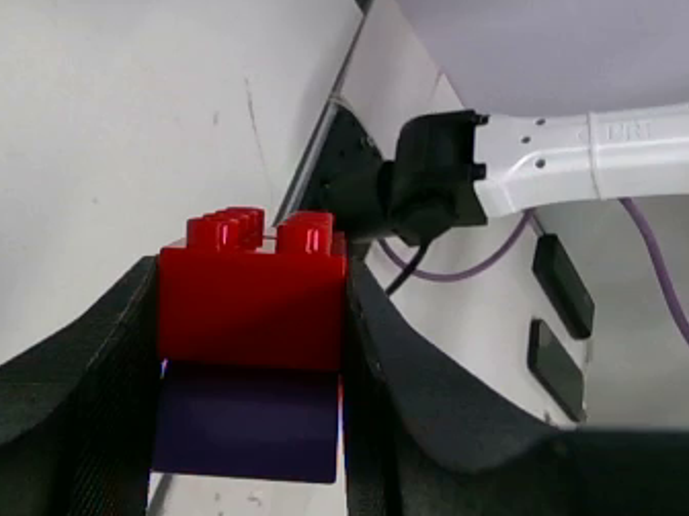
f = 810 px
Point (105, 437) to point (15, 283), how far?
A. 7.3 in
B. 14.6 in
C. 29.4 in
B.
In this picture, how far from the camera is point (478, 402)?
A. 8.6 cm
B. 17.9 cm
A.
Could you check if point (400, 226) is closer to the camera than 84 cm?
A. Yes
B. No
A.
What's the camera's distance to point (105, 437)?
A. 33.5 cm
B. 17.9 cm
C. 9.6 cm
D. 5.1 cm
C.
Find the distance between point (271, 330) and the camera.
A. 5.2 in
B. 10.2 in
A.
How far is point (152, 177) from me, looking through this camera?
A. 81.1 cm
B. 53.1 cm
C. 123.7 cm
B.
